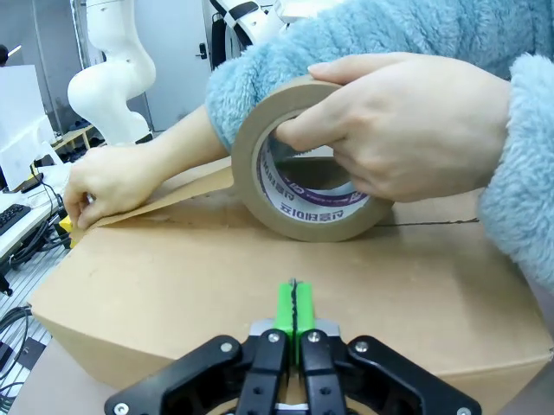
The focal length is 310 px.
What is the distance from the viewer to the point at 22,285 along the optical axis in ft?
1.815

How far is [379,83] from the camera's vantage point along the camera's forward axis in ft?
0.452

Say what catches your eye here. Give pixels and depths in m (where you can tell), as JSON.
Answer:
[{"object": "box", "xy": [174, 277], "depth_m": 0.196}, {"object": "brown tape roll", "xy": [299, 165]}]

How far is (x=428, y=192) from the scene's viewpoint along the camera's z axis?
15.4 cm

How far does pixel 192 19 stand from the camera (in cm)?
318.1

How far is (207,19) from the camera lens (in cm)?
321.9

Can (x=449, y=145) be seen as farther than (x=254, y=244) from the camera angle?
No

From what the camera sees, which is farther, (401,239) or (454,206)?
(454,206)

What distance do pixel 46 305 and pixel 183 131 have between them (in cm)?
18.1

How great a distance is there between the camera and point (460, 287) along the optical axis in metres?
0.158

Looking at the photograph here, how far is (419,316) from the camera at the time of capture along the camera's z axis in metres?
0.148

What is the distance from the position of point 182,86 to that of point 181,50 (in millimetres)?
484

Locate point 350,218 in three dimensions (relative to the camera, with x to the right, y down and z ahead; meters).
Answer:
(0.049, 0.002, 0.203)

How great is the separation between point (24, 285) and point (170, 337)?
0.692 meters

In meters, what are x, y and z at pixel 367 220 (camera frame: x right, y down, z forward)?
(0.061, 0.003, 0.202)

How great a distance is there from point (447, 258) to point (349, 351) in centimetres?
12.3

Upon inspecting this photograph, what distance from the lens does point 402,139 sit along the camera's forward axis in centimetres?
13.8
